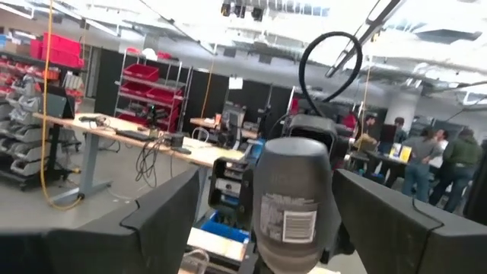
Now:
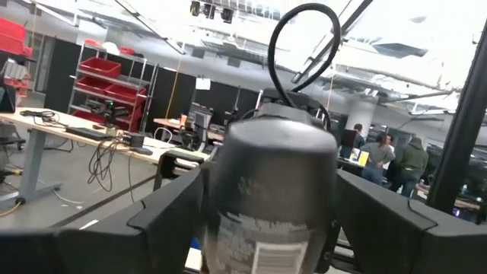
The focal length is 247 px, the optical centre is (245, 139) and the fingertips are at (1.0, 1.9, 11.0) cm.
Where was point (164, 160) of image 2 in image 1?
[217, 164]
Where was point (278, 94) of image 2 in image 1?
[309, 106]
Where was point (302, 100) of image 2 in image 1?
[332, 110]
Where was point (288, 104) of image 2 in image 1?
[318, 114]
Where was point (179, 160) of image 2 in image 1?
[228, 164]
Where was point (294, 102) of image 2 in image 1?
[323, 112]
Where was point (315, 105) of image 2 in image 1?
[344, 113]
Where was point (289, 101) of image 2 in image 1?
[319, 112]
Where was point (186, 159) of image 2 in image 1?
[234, 163]
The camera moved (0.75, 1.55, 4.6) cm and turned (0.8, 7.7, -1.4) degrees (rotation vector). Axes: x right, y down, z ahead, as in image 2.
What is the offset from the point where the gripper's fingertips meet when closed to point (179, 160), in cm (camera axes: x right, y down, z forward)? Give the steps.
Match in image 1: (228, 164)
Lens distortion: small, but there's too little parallax to triangulate reliably
Estimated depth ~ 20.7 cm
Right of the camera = (x - centre x) * depth / focal length = (179 - 245) * 20.7 / 247 = -5.5 cm
Down from the camera = (y - centre y) * depth / focal length = (160 - 139) * 20.7 / 247 = 1.8 cm
Offset = (right, down, depth) - fingertips = (-5.5, 1.8, 20.7) - (1.0, 1.9, 11.0) = (-6.5, -0.1, 9.7) cm
Between the fingers? no
